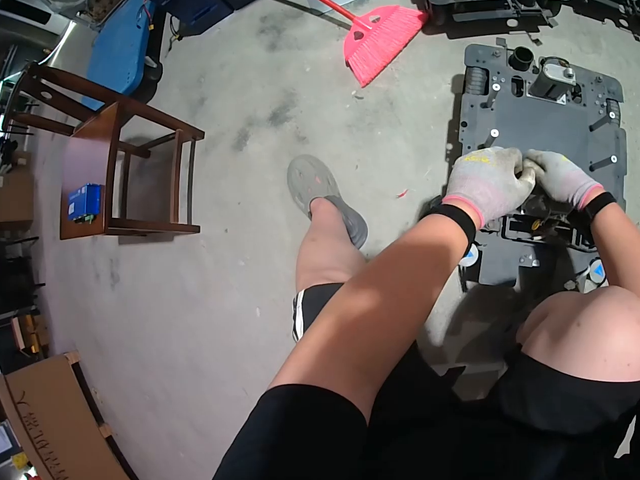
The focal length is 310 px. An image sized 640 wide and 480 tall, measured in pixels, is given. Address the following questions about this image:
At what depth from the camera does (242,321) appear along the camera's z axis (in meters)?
0.976

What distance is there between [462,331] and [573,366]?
1.828 feet

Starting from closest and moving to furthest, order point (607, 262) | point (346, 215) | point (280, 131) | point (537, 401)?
1. point (537, 401)
2. point (607, 262)
3. point (346, 215)
4. point (280, 131)

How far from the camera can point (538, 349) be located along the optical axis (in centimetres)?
27.8

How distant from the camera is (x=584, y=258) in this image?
50.8cm

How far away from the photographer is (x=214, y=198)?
997 mm

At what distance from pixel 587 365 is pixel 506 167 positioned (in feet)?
0.851

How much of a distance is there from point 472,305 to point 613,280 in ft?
1.532

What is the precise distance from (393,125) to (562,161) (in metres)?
0.497

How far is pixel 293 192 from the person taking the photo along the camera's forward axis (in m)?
0.848

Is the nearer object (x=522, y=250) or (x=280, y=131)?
(x=522, y=250)

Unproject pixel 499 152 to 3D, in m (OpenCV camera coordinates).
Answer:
(0.226, -0.118, 0.342)

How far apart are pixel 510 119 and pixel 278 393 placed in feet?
2.183

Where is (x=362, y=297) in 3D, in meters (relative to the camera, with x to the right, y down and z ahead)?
(0.037, 0.051, 0.270)

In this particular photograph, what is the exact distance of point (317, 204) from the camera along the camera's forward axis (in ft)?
2.418

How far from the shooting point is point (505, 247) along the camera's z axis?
571 mm

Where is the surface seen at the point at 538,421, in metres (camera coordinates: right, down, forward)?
(0.223, 0.202, 0.231)

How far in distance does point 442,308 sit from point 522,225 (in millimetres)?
319

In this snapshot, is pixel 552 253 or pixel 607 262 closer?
pixel 607 262

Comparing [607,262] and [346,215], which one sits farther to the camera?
[346,215]

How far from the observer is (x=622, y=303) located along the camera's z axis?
0.202m

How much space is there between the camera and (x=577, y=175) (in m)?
0.346

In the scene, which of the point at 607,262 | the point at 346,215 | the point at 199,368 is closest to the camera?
the point at 607,262
